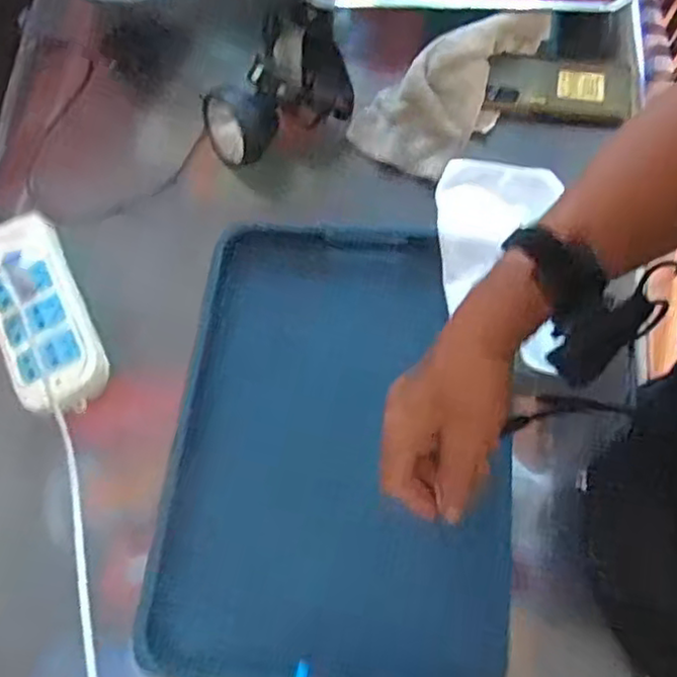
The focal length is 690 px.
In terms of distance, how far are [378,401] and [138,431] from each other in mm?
272

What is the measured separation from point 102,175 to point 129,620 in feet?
1.618

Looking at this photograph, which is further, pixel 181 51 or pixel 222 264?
pixel 181 51

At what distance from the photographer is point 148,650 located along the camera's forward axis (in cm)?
58.7

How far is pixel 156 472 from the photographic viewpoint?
77.1cm

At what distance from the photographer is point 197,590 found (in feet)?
2.030

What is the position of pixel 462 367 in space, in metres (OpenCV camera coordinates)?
(0.075, 0.017, 0.413)

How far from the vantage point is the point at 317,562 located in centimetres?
64.1

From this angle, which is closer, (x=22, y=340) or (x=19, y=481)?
(x=22, y=340)

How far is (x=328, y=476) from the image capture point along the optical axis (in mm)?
673

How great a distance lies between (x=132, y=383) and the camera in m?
0.808

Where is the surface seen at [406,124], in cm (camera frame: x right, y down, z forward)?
(6.9, -21.8, 68.0)

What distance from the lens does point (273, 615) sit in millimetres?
616

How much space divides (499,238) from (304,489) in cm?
29.8

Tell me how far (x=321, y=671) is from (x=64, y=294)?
0.414 meters

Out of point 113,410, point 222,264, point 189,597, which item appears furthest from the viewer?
point 113,410

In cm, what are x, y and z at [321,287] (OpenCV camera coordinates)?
(-1.6, -5.1, 69.1)

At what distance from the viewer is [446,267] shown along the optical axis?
0.651 m

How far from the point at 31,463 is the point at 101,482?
15.1cm

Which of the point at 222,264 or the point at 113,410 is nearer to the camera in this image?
the point at 222,264

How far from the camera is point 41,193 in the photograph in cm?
84.5

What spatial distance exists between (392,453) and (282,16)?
597 millimetres

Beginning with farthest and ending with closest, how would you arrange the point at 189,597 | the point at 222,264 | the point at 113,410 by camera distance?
the point at 113,410
the point at 222,264
the point at 189,597
